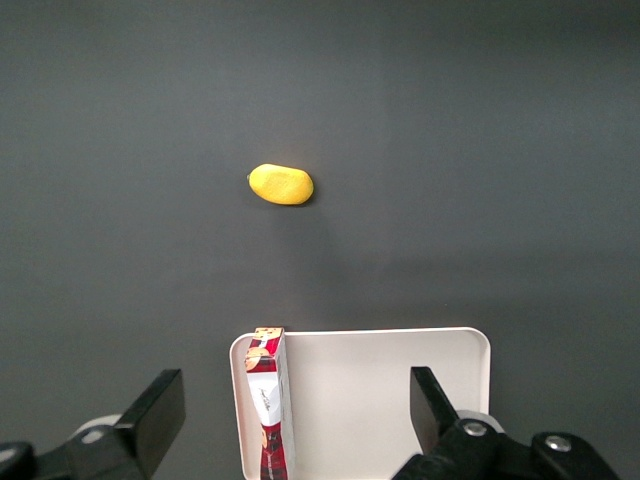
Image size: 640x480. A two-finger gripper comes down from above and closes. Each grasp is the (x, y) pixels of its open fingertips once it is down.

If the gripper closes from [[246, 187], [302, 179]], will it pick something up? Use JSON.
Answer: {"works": false, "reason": "finger_hits_object"}

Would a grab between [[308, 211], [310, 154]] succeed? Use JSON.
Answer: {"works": false, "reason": "slips"}

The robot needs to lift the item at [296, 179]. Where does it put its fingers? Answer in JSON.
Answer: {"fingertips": [[277, 209], [286, 159]]}

